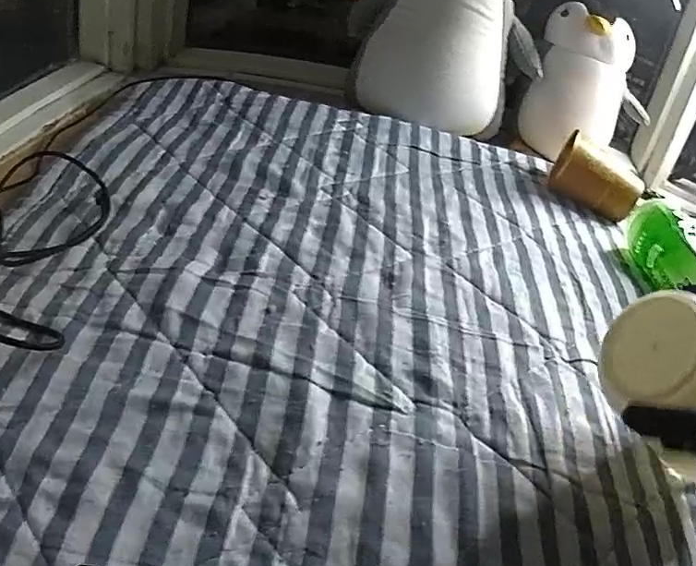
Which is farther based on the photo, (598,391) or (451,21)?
(451,21)

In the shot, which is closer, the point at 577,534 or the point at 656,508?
the point at 577,534

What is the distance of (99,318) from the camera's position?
0.299 metres

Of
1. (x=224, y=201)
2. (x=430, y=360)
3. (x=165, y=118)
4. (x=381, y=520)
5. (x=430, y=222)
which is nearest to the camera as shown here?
(x=381, y=520)

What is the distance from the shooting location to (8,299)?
30.1 centimetres

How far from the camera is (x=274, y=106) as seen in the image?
1.910 ft

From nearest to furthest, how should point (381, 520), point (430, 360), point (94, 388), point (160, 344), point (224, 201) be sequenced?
point (381, 520) → point (94, 388) → point (160, 344) → point (430, 360) → point (224, 201)

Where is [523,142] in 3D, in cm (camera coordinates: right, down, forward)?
(21.5, -18.2, 67.2)

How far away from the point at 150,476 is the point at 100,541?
0.038m

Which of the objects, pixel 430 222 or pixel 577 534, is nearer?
pixel 577 534

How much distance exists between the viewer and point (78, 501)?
209 millimetres

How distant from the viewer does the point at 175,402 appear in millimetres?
261

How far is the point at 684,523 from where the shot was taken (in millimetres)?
255

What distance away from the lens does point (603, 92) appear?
0.598 m

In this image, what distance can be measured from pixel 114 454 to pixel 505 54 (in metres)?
0.579

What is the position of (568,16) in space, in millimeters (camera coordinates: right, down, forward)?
(250, -324, 579)

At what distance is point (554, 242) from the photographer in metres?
0.472

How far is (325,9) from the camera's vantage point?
0.713 metres

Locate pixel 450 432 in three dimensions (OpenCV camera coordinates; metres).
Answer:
(0.053, 0.075, 0.278)

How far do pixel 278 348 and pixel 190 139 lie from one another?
0.930ft

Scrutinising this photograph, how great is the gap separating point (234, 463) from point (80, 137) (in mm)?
384

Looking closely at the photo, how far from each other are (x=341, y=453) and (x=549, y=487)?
0.108 metres

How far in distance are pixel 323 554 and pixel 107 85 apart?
0.647 meters
